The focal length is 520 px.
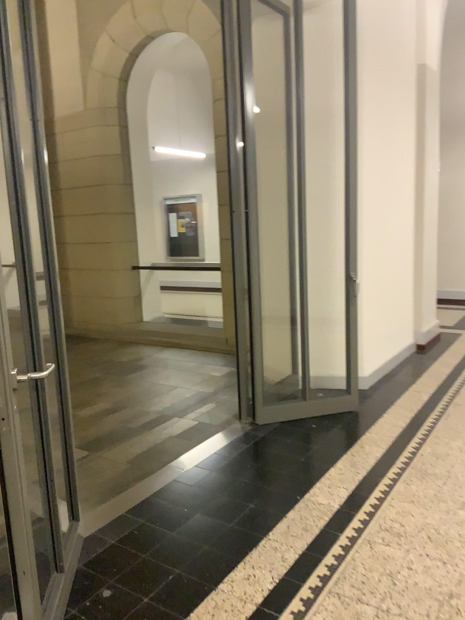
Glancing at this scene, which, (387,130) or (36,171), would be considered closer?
(36,171)

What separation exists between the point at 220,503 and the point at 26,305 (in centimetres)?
153

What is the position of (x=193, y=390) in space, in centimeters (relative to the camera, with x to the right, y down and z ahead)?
(-34, 78, 462)

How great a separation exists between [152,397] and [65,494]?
2.28 meters

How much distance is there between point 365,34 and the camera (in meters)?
4.20

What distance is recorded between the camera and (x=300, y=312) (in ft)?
14.6

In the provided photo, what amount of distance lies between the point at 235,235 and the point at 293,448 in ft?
4.90

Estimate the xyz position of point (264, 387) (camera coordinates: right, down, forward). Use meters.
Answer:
(0.27, 0.70, 4.27)

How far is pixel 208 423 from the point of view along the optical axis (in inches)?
151

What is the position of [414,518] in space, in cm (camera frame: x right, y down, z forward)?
(90, 106, 254)

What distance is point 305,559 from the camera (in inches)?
88.8

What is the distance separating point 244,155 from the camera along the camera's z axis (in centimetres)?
344

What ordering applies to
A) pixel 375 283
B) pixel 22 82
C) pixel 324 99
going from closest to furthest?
pixel 22 82
pixel 324 99
pixel 375 283

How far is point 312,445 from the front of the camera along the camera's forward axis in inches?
134

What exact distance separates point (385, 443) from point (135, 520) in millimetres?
1692

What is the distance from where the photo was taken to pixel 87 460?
3.29m

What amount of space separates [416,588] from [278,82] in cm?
369

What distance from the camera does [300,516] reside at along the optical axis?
2.59m

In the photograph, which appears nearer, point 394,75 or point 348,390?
point 348,390

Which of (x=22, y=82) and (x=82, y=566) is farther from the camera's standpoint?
(x=82, y=566)

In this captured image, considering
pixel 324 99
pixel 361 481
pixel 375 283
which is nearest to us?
pixel 361 481

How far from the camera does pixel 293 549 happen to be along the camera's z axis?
233 centimetres

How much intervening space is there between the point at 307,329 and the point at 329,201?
1113 mm
